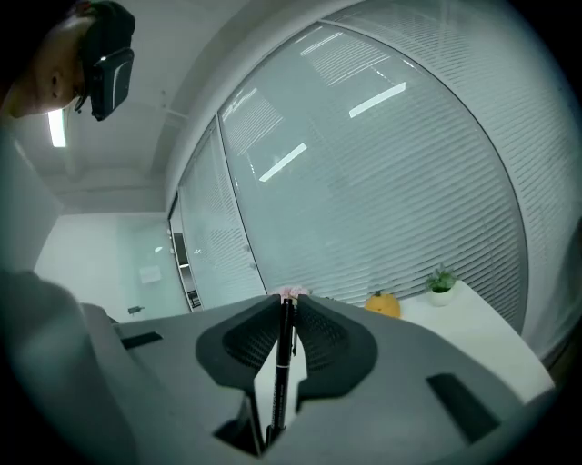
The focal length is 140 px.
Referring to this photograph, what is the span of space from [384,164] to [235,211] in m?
0.737

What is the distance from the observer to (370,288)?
39.9 centimetres

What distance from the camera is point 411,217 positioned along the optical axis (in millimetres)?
327

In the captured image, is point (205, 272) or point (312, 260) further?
point (205, 272)

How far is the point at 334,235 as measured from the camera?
1.523 ft

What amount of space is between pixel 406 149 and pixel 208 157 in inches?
51.17

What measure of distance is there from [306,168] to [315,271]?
39.7 cm

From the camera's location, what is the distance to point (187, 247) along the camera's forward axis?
1.310 meters

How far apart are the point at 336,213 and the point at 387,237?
0.593ft

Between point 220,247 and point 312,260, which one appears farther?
point 220,247

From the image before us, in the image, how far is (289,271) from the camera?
0.572m

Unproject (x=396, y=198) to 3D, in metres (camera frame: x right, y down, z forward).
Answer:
(0.310, -0.093, 0.348)

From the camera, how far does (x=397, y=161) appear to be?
1.088 feet

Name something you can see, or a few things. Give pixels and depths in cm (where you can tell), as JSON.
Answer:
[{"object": "small potted plant", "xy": [442, 282]}, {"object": "pen", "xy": [281, 363]}, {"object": "orange fruit", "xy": [383, 305], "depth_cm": 27.6}]

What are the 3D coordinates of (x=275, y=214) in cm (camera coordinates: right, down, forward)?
(-7.5, -6.6, 59.9)

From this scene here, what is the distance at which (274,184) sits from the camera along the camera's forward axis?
59.3 centimetres

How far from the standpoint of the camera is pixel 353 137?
0.397m

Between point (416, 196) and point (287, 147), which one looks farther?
point (287, 147)
